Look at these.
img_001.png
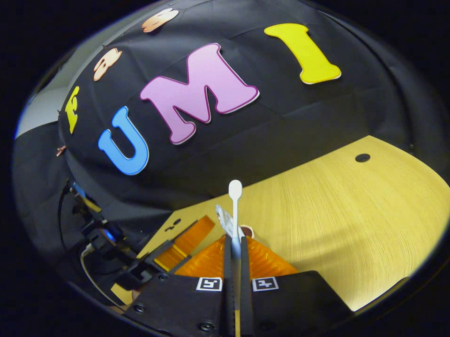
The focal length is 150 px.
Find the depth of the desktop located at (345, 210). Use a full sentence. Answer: The range from the camera to the desktop located at (345, 210) is 8.9 inches.
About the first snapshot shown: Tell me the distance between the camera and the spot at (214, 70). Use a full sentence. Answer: In camera coordinates, the spot at (214, 70) has a depth of 14.9 inches.
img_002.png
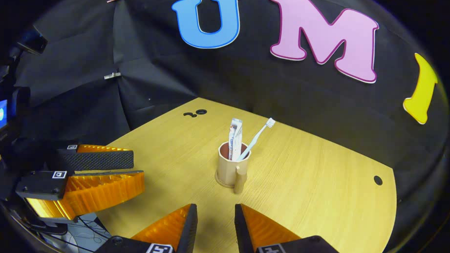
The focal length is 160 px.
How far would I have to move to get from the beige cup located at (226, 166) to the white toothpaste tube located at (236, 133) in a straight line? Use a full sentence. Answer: A straight line from the beige cup located at (226, 166) to the white toothpaste tube located at (236, 133) would be 3.4 inches long.
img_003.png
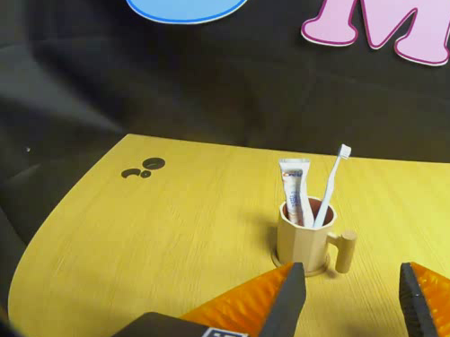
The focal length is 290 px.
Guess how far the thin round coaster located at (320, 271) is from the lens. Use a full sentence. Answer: By my estimate, the thin round coaster located at (320, 271) is 15.5 inches from the camera.
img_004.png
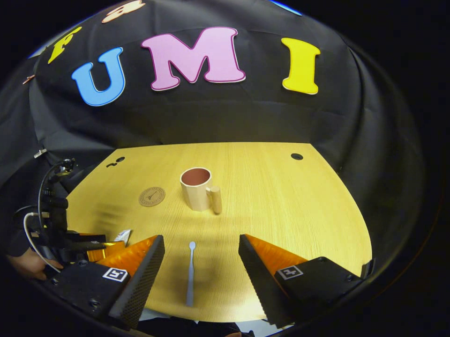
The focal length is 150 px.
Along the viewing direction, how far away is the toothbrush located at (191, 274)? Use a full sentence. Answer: From the lens, the toothbrush located at (191, 274) is about 8.5 inches away.
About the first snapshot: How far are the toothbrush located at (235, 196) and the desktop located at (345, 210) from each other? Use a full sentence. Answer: distance from the toothbrush located at (235, 196) to the desktop located at (345, 210) is roughly 10.0 inches
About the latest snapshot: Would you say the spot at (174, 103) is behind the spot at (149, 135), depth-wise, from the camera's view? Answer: no
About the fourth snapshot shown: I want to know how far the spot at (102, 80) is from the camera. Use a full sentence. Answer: The camera sees the spot at (102, 80) at a depth of 14.4 inches.
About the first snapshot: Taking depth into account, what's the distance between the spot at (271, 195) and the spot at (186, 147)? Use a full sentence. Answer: The spot at (271, 195) and the spot at (186, 147) are 13.9 inches apart.
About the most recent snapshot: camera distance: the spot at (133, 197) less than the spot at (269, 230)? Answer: no
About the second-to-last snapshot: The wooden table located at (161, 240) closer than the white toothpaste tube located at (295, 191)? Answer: no
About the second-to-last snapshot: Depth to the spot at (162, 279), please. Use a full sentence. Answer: Looking through the camera, the spot at (162, 279) is about 15.5 inches away.
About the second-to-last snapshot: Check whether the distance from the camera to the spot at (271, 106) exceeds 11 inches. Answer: yes
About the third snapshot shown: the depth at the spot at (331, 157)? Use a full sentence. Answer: The spot at (331, 157) lies at roughly 28.6 inches from the camera.
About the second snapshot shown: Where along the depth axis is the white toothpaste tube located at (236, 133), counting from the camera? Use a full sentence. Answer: The white toothpaste tube located at (236, 133) has a depth from the camera of 14.2 inches.
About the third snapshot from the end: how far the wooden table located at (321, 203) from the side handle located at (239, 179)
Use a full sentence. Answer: The vector from the wooden table located at (321, 203) to the side handle located at (239, 179) has a length of 10.2 inches.
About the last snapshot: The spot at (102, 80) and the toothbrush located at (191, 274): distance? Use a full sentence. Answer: As the crow flies, the spot at (102, 80) to the toothbrush located at (191, 274) is 32.2 inches.
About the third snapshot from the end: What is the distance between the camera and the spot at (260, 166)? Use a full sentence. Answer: The z-distance from the camera to the spot at (260, 166) is 18.1 inches.
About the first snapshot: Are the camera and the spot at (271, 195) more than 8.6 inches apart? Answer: yes
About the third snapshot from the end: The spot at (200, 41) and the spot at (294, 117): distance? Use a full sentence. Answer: From the spot at (200, 41) to the spot at (294, 117) it is 20.5 inches.
